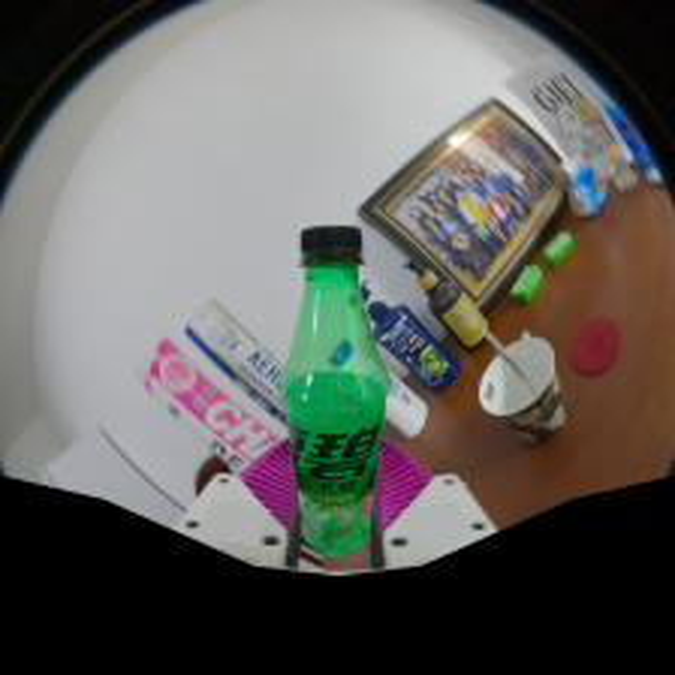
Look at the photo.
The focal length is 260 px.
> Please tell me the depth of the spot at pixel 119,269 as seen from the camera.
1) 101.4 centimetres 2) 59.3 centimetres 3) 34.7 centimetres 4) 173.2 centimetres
2
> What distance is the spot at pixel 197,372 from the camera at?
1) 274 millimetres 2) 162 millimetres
1
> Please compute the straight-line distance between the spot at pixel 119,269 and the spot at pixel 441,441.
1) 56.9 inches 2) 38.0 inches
2
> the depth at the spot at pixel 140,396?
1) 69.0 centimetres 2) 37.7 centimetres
1
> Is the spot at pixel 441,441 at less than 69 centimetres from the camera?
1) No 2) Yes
2
